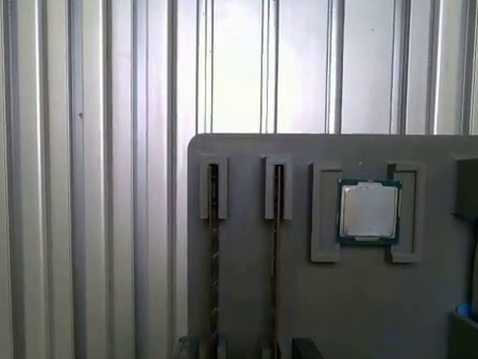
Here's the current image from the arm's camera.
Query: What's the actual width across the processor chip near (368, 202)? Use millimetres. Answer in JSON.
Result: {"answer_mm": 34}
